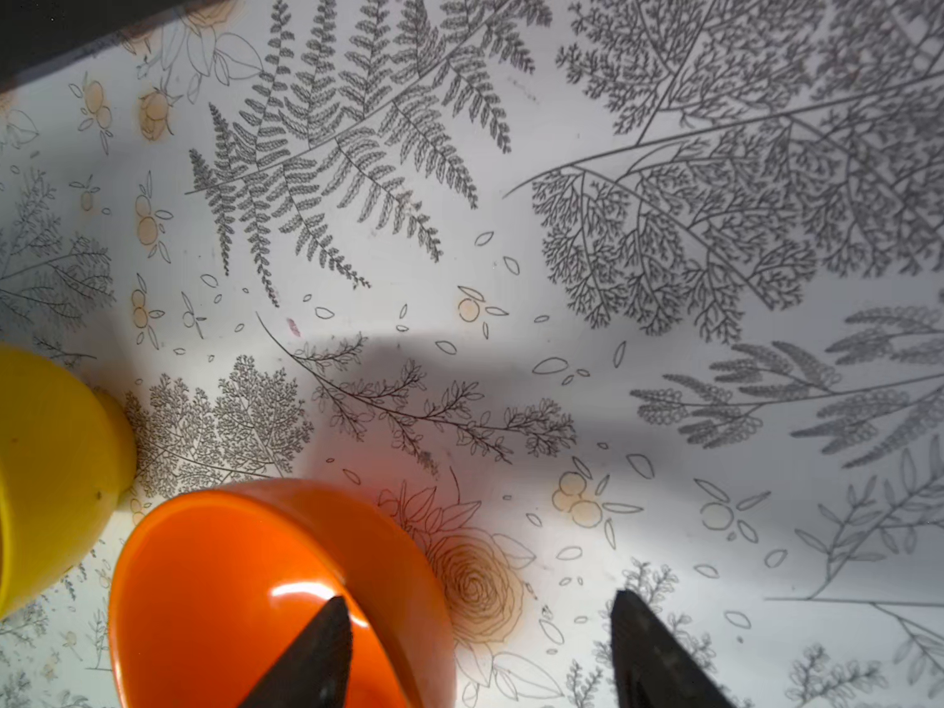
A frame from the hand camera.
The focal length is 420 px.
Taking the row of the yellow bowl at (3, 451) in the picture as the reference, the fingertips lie below it.
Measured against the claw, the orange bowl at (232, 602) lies left.
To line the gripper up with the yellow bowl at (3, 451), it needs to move 16.4 centimetres to the left.
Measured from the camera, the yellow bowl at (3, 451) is 14.4 centimetres away.
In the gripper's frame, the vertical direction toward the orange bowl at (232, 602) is down.
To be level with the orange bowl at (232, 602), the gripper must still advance 3.4 centimetres.
